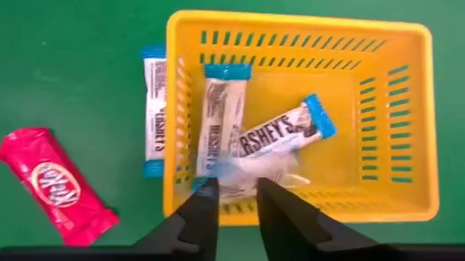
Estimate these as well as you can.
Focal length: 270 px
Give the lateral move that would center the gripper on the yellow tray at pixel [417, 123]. right by 108 millimeters
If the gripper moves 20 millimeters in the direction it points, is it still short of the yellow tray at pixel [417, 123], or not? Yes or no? yes
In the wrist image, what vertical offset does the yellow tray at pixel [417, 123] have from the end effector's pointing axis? up by 13 millimeters
